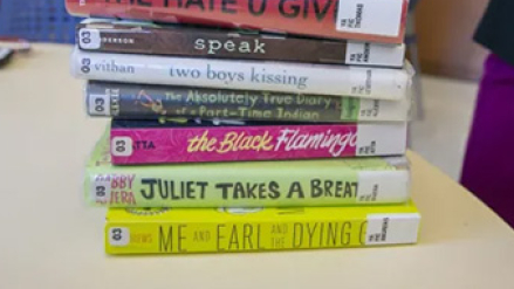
* **the green book seen at x=246, y=183 camera range (centimetres):** 64.7
* **real distance the yellow book seen at x=255, y=229 to the pink book seen at x=248, y=140 (centimetres):** 5.9
* **the pink book seen at x=248, y=140 actual length (centimetres):** 19.6
